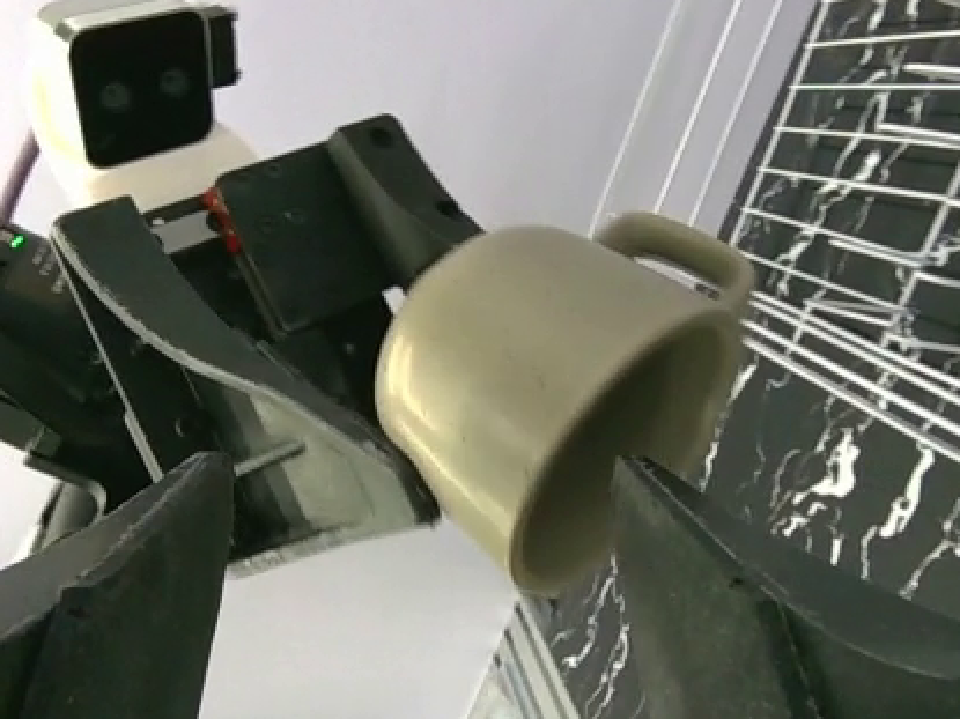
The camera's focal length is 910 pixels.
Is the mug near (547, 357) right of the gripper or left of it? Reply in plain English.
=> The mug near (547, 357)? right.
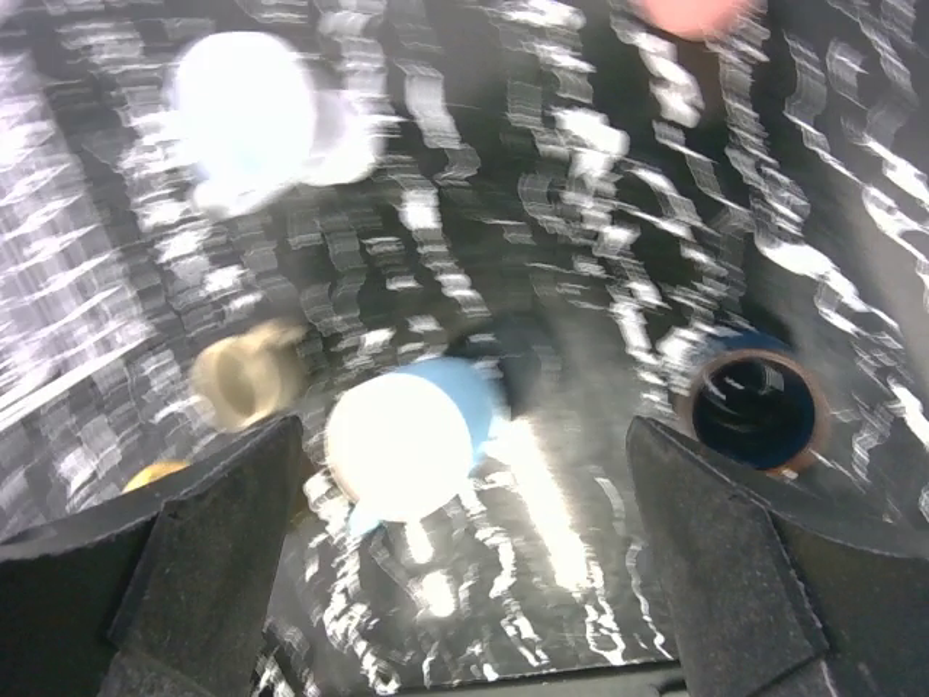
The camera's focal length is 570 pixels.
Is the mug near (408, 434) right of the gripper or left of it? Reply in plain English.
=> The mug near (408, 434)? left.
